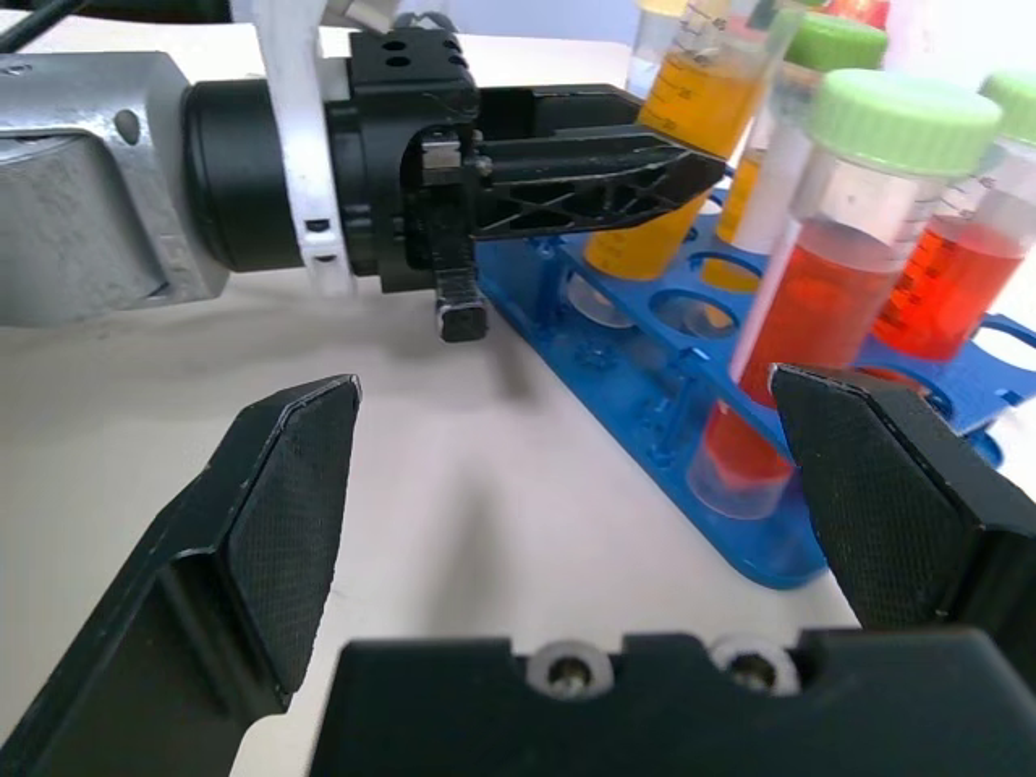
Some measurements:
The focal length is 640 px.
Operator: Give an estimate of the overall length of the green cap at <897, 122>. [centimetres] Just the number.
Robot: 3.2
